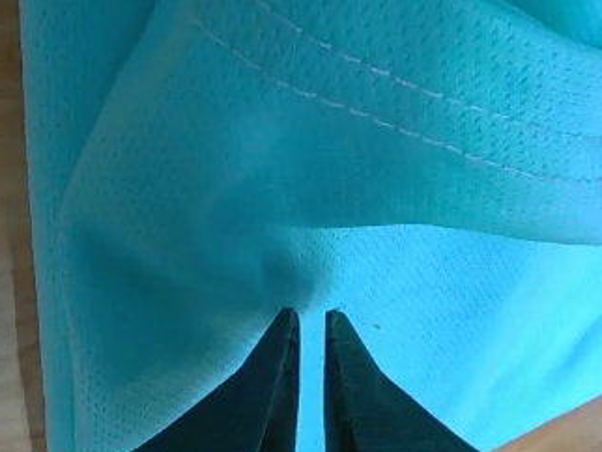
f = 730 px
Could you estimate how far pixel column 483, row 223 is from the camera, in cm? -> 11.3 cm
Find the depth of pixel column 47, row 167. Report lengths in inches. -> 4.1 in
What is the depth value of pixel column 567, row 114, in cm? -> 10.0 cm
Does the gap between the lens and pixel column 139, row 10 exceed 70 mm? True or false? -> true
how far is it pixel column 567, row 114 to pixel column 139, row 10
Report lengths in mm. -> 60 mm
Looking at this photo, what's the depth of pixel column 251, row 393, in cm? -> 9.9 cm
